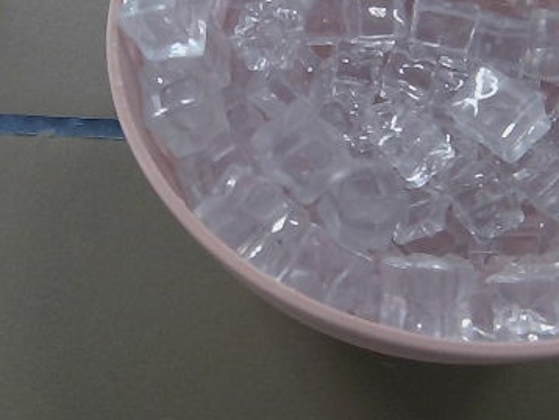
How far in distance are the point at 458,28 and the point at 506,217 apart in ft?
0.236

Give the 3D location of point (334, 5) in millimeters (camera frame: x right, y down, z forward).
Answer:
(20, -74, 258)

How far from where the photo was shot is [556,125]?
0.247m

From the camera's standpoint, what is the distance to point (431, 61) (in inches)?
10.02

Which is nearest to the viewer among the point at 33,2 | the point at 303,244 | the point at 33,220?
the point at 303,244

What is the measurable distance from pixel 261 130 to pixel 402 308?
2.80 inches

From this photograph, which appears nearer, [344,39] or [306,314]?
[306,314]

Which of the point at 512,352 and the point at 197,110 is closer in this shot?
the point at 512,352

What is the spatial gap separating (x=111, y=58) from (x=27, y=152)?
4.52 inches

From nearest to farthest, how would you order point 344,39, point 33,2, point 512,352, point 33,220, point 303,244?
point 512,352 < point 303,244 < point 344,39 < point 33,220 < point 33,2

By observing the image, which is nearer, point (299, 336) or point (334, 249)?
point (334, 249)

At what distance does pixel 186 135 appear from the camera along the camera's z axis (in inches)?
8.49

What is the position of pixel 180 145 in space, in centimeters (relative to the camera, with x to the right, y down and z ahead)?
(-2.9, -1.9, 21.4)

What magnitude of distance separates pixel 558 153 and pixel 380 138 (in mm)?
58

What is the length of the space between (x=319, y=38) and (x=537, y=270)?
10.7 cm

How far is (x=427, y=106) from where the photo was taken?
0.811 feet

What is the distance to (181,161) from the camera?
0.698 ft

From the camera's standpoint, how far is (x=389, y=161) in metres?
0.239

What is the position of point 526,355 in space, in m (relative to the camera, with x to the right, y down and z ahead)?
(0.057, 0.033, 0.173)

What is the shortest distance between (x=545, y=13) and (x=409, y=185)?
83 millimetres

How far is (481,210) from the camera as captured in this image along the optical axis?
234mm

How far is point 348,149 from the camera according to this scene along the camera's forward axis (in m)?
0.238

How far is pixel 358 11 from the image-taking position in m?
0.259
